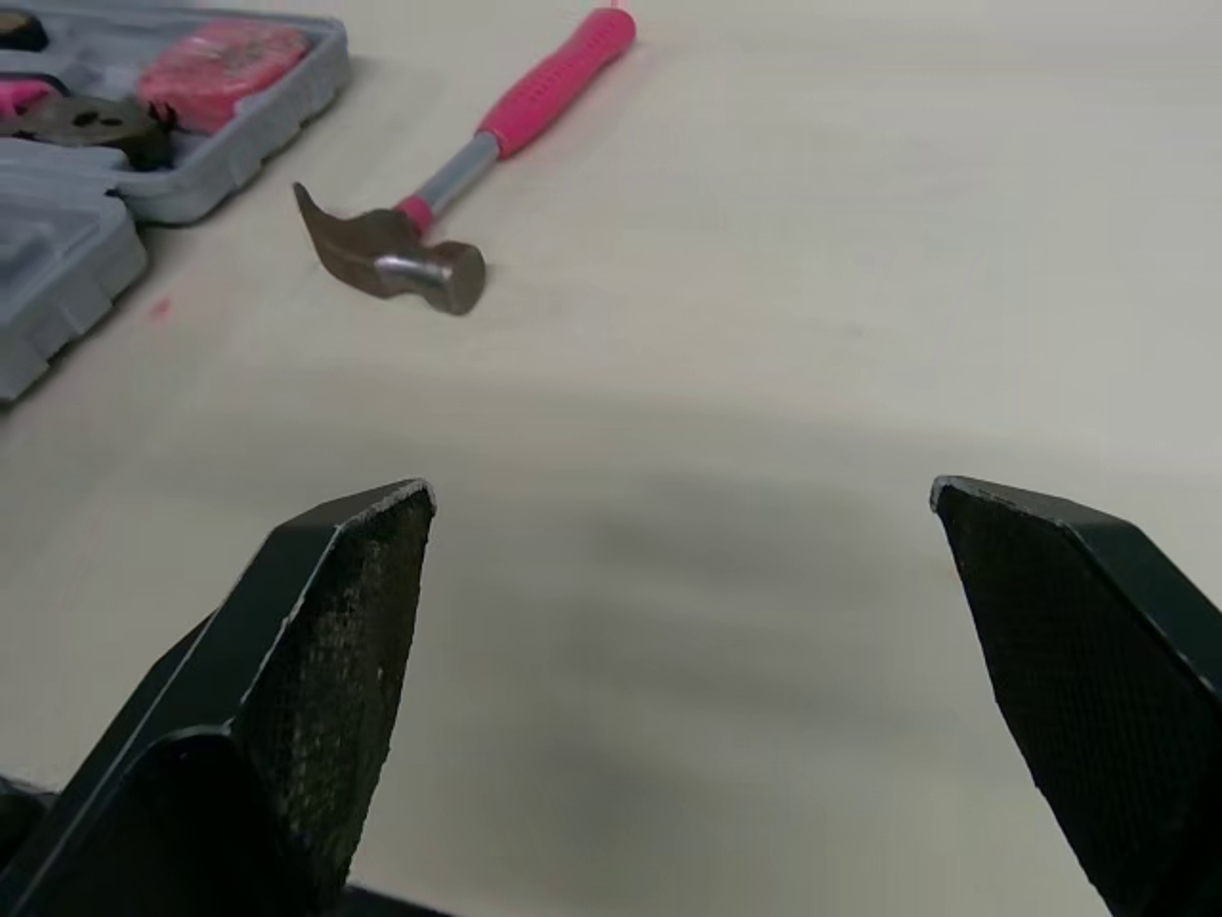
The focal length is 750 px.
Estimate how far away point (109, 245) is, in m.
0.216
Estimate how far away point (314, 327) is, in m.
0.209
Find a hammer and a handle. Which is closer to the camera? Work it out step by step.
Hammer: at (375, 249), depth ≈ 22.0 cm
Handle: at (527, 109), depth ≈ 26.6 cm
Comparison: 22.0 < 26.6
Closer: hammer
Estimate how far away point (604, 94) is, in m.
0.283
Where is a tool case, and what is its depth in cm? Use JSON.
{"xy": [73, 201], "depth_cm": 22.9}
